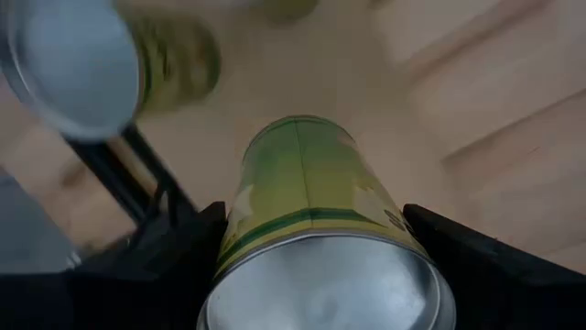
From where the picture was taken, the olive-labelled silver-topped can at pixel <320, 228> is about 0.07m away.
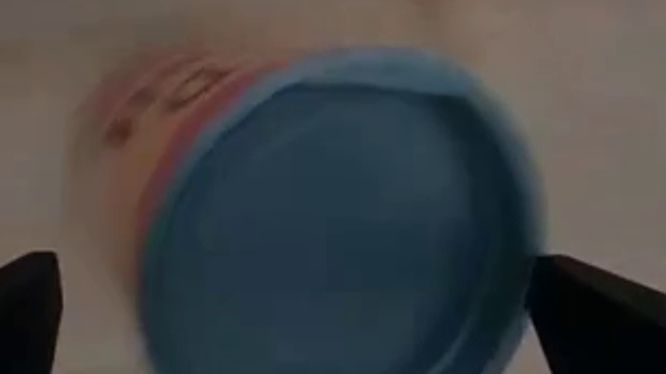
From where the picture was taken, the can at pixel <338, 259> is about 0.12m away.
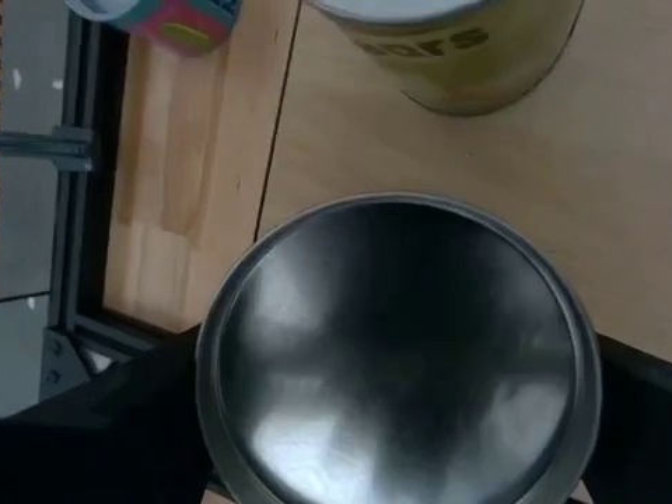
From where the picture was taken, the silver-topped can at pixel <396, 352> is about 0.09m away.
